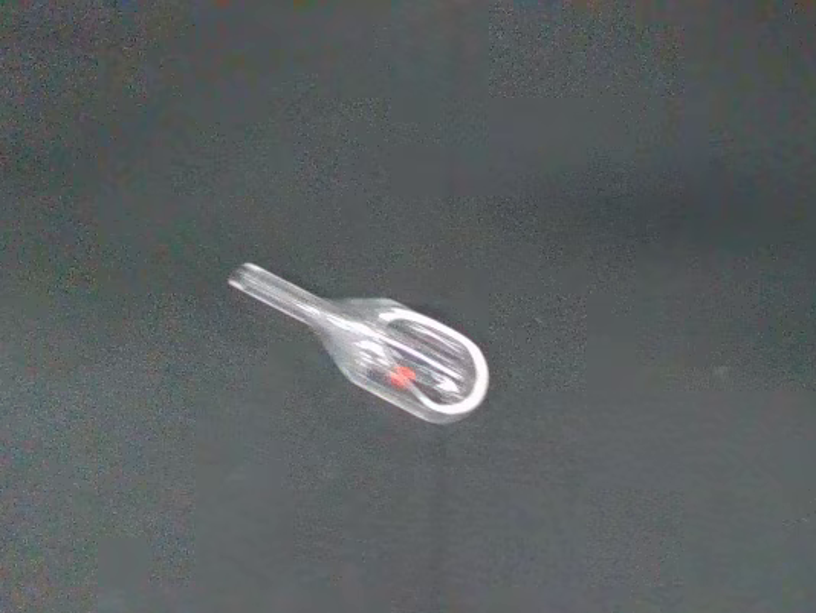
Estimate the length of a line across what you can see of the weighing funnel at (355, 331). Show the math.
Physical span ≈ 11.5 cm
Opposite edges: (237, 268), (484, 399)
Apparent span = √((484 - 237)² + (399 - 268)²) = 280 px
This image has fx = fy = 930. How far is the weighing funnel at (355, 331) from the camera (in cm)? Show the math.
Depth = focal length × physical span / apparent span = 930 × 11.5 / 280 = 38.2 cm
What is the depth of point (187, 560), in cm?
32.8
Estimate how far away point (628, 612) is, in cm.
34.1
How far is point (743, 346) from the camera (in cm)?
40.3
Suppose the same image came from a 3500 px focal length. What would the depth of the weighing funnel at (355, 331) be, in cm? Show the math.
Depth = focal length × physical span / apparent span = 3500 × 11.5 / 280 = 143.8 cm
